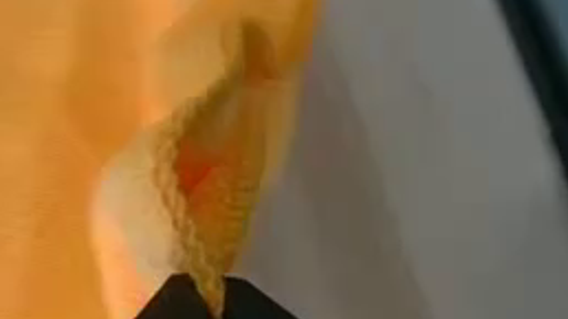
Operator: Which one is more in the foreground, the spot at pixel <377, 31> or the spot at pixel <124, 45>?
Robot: the spot at pixel <124, 45>
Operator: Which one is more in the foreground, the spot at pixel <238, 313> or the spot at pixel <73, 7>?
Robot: the spot at pixel <238, 313>
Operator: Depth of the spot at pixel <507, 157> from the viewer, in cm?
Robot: 26.3 cm
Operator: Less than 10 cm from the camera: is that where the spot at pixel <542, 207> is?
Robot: nope
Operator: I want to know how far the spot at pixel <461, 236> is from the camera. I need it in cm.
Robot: 24.6 cm
